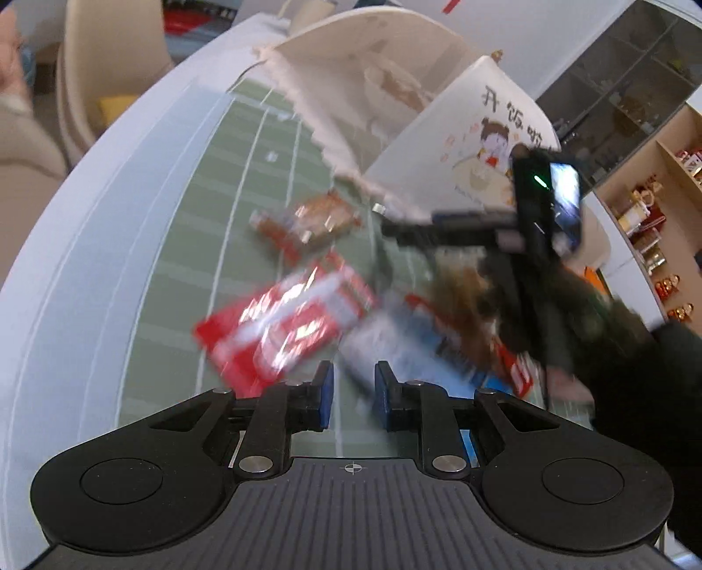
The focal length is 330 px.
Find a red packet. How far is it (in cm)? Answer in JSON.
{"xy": [262, 335], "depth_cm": 21.1}
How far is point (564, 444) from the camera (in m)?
0.06
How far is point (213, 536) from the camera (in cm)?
3.9
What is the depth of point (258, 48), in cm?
47.7
